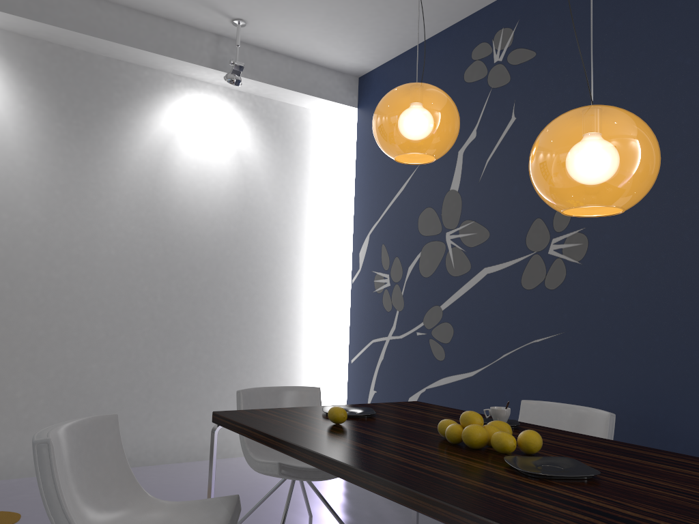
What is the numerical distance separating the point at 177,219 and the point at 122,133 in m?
0.80

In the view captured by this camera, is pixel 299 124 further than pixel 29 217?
Yes

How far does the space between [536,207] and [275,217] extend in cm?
250

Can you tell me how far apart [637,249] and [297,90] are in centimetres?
327

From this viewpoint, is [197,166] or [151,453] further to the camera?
[197,166]

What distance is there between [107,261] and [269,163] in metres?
1.68

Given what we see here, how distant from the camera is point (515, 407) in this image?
12.6 ft

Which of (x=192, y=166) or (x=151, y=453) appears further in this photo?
(x=192, y=166)

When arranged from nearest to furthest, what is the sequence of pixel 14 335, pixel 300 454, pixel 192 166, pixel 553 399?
pixel 300 454, pixel 553 399, pixel 14 335, pixel 192 166

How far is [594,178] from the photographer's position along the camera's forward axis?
64.1 inches

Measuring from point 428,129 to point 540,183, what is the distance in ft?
2.26

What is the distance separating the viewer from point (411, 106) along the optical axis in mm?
2321

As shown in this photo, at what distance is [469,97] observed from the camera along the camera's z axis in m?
4.45

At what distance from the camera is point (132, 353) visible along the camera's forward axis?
4746 millimetres

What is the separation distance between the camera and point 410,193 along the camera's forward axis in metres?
4.94

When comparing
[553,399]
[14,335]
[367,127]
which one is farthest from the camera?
[367,127]

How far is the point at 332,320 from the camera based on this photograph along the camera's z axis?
578 cm

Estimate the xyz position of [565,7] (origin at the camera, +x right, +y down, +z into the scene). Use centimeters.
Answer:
(135, -159, 379)

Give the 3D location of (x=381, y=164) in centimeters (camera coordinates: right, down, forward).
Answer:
(28, -85, 531)

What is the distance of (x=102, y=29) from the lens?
14.7 feet

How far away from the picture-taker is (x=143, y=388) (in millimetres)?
4773

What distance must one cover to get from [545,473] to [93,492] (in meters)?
1.50

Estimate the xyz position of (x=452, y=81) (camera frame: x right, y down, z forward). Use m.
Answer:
(0.79, -1.38, 4.63)
